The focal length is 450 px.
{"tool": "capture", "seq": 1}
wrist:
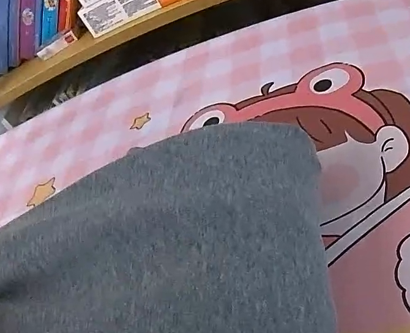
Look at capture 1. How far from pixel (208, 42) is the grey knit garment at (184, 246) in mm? around 322mm
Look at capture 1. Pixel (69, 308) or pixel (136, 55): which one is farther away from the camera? pixel (136, 55)
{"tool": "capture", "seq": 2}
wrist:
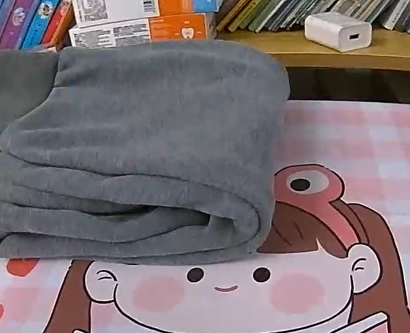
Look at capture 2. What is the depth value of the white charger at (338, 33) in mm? around 400mm
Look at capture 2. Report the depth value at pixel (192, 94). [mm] around 305mm
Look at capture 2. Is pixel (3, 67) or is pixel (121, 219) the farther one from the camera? pixel (3, 67)
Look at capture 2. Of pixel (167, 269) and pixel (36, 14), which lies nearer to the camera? pixel (167, 269)
